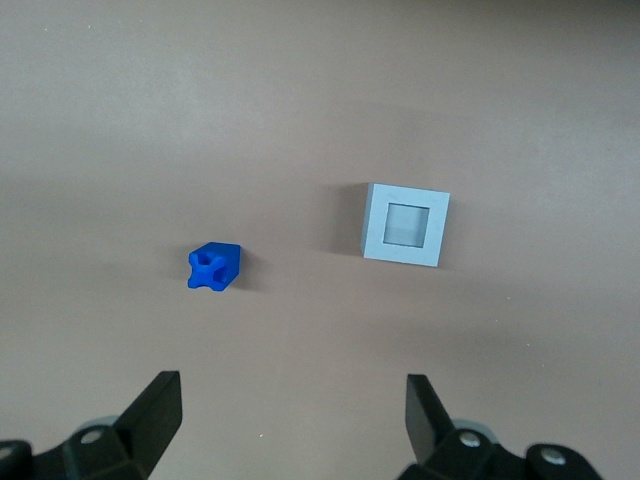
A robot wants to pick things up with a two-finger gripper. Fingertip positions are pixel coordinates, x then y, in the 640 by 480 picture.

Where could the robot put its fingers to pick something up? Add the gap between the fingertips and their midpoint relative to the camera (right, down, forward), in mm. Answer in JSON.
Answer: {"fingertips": [[213, 235], [213, 297]], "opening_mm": 82, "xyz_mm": [-142, 34, 494]}

